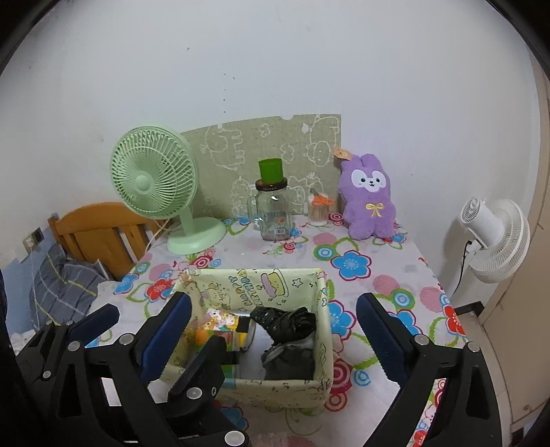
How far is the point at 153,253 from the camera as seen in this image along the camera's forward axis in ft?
1.71

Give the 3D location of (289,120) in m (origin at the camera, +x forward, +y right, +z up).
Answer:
(0.489, 0.042, 0.298)

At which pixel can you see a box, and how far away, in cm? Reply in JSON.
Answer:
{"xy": [275, 389], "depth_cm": 14.2}

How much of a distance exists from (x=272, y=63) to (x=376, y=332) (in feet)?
1.91

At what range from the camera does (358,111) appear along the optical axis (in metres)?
0.45

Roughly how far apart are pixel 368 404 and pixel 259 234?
45.2 cm

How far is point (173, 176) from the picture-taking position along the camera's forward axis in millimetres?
363

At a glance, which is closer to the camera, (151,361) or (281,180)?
(151,361)

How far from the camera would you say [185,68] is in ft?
1.35

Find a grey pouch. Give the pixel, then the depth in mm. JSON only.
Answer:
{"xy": [289, 361], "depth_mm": 209}

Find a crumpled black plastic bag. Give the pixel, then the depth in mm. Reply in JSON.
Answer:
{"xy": [285, 322], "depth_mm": 229}

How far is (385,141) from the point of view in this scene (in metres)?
0.48

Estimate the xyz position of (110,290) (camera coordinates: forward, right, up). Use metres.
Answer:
(0.542, -0.553, -0.186)

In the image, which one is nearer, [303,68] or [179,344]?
[179,344]

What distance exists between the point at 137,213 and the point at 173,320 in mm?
445

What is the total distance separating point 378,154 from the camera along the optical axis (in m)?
0.51

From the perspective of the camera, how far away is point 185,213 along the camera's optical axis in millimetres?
515

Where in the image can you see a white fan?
(495, 234)

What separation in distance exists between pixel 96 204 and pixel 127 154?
1.724 ft

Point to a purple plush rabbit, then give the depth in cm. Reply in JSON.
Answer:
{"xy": [370, 196], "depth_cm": 44.8}

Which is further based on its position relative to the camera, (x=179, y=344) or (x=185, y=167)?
(x=185, y=167)

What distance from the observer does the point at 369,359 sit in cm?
23.2
